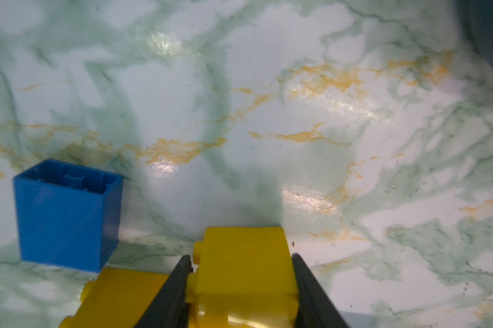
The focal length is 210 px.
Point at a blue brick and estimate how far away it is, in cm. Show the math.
Location: (65, 217)
Endpoints: (56, 265), (73, 164)
Size in the image = √((73 - 56)² + (265 - 164)²) = 102 px
Actual size ≈ 4.1 cm
Distance from the camera = focal length · actual size / size in the image = 210 · 4.1 / 102 = 8.4 cm
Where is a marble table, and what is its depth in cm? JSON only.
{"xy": [251, 100], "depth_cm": 8.5}
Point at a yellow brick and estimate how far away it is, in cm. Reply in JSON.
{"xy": [241, 244], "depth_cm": 9.5}
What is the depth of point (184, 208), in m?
0.10
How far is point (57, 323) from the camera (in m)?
0.12
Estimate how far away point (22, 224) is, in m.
0.08
